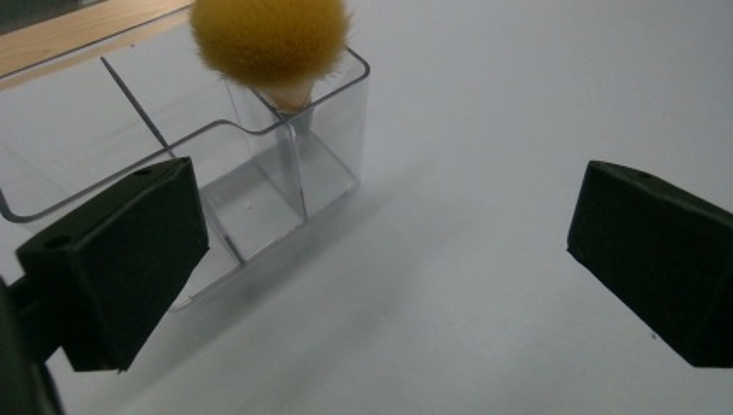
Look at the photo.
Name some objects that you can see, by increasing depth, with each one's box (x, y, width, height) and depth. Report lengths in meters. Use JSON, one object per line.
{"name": "yellow fluffy brush", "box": [190, 0, 159, 112], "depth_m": 0.072}
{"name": "clear plastic organizer", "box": [0, 10, 370, 300], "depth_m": 0.248}

